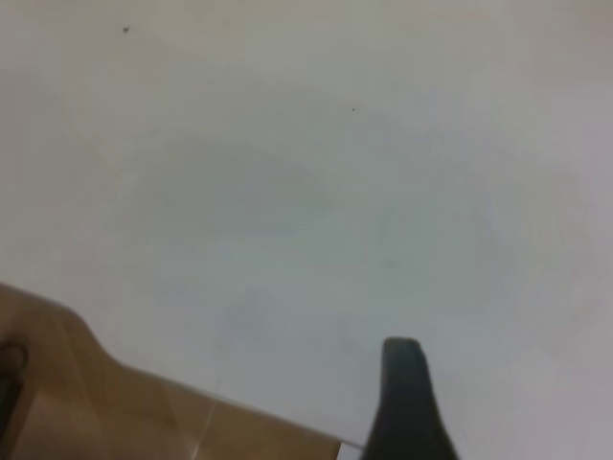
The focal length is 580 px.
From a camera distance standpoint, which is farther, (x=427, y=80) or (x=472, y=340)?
(x=427, y=80)

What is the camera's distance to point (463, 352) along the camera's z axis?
0.425 m

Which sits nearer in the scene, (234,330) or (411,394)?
(411,394)

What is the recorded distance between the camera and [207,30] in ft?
1.730

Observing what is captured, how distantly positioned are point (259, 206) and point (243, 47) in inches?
6.22

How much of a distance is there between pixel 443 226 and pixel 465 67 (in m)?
0.162

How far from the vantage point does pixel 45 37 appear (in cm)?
51.3

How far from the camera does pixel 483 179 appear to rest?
483 millimetres

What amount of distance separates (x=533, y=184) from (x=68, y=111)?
388 mm

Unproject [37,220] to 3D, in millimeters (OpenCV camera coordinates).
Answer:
(-200, -11, 445)

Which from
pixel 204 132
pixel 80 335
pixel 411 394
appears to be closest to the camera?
pixel 411 394

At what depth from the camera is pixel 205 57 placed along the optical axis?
20.29 inches

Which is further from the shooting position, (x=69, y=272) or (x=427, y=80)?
(x=427, y=80)

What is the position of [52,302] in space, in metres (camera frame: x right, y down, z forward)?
(-0.178, 0.048, 0.421)

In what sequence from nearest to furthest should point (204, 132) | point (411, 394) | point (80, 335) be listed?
point (411, 394) → point (80, 335) → point (204, 132)

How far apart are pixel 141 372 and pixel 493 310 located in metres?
0.260

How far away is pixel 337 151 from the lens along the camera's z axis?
0.486m

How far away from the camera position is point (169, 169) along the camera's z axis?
470 millimetres

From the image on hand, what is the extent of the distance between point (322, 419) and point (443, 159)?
23.4cm

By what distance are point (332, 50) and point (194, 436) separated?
345mm

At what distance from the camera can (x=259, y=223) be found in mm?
455

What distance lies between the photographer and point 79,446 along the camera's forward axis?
386 millimetres

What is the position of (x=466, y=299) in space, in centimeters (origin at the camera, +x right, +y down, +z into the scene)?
(12.5, 4.9, 44.1)
